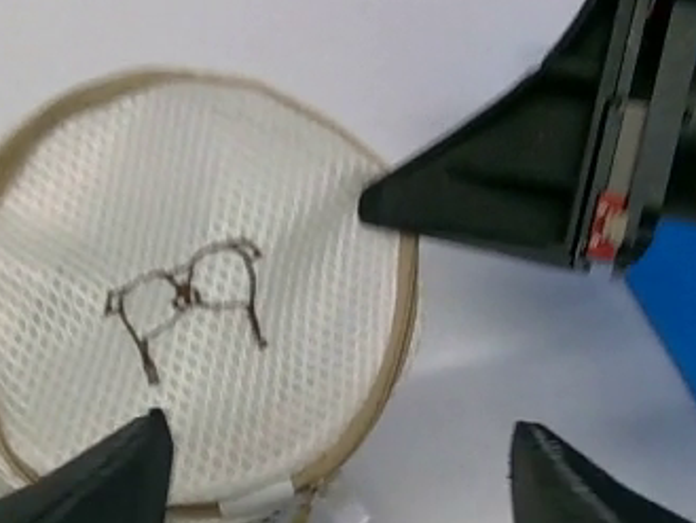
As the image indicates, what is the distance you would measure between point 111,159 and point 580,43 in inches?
6.39

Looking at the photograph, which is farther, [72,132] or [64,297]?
[72,132]

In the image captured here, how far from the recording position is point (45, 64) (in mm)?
491

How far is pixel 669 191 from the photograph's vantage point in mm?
265

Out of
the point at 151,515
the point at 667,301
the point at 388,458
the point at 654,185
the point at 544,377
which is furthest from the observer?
the point at 667,301

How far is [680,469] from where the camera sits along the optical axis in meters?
0.493

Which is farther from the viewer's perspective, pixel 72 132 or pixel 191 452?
pixel 72 132

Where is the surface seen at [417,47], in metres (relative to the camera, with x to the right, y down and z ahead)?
(0.053, -0.158, 0.633)

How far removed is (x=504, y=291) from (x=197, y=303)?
29.1 cm

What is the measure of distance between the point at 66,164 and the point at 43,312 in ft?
0.179

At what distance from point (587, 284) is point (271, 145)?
1.049 ft

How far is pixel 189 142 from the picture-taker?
29.8cm

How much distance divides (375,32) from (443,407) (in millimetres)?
301

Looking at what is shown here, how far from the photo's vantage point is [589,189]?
26.7 centimetres

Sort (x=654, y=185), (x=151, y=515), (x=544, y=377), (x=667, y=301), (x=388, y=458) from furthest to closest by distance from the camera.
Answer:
1. (x=667, y=301)
2. (x=544, y=377)
3. (x=388, y=458)
4. (x=654, y=185)
5. (x=151, y=515)

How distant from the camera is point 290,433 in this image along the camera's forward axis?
264 mm

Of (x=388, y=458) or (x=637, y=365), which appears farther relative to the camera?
(x=637, y=365)

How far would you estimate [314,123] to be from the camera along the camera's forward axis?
316 millimetres

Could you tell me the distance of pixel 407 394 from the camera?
0.451 meters

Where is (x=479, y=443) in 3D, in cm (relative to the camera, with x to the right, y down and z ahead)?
(7.3, 10.1, 45.0)

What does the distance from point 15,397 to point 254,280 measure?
0.274ft

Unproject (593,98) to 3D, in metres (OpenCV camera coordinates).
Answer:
(0.081, -0.054, 0.277)

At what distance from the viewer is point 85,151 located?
0.292 m
